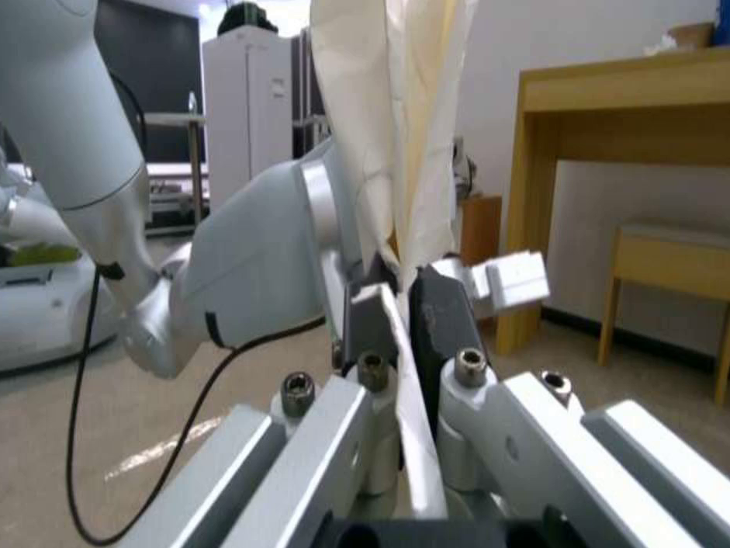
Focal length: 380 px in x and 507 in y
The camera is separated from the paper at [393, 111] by 11 cm.
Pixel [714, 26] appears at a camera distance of 109 cm.
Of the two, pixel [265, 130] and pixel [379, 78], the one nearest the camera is pixel [379, 78].
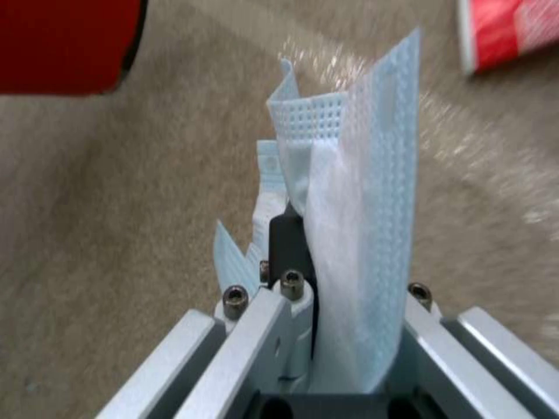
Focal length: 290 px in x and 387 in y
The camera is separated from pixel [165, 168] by 26 cm.
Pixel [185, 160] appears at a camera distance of 26 cm.
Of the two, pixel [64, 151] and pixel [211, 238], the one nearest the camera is pixel [211, 238].
